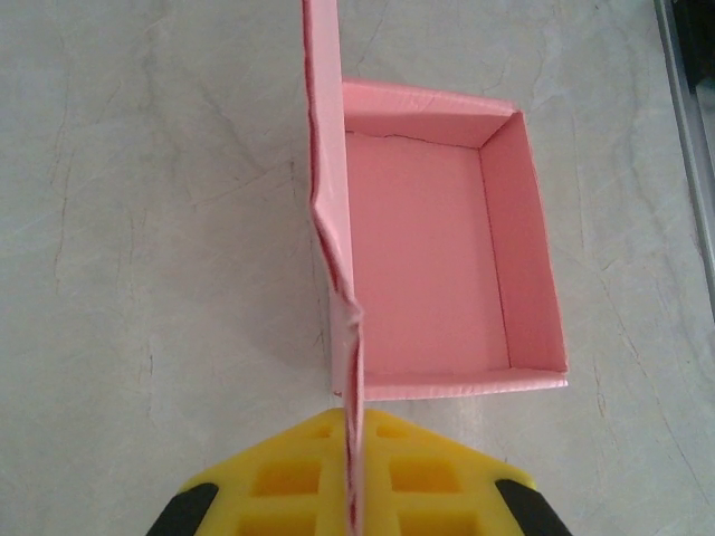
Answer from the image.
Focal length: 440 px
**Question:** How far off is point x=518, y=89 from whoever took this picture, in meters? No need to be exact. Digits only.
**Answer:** 0.30

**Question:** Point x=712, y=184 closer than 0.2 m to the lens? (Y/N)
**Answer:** N

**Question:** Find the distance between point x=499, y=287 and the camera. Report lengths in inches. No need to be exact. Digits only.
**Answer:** 10

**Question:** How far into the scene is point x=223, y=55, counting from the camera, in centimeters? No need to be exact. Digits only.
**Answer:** 25

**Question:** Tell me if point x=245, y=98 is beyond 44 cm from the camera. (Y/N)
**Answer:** N

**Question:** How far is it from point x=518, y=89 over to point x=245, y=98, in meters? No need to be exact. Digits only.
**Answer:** 0.18

